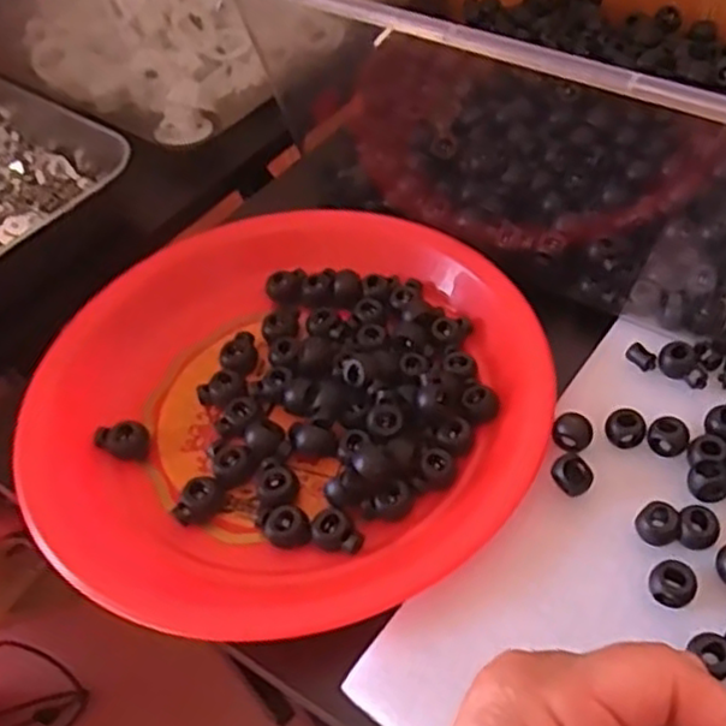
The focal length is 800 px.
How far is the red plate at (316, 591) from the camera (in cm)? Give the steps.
Edge pixels: (15, 424), (552, 424)
Physical size ≈ 24.8 cm
Apparent size = 552 - 15 = 537 px
Distance from the camera = focal length · physical size / apparent size = 800 · 24.8 / 537 = 36.9 cm
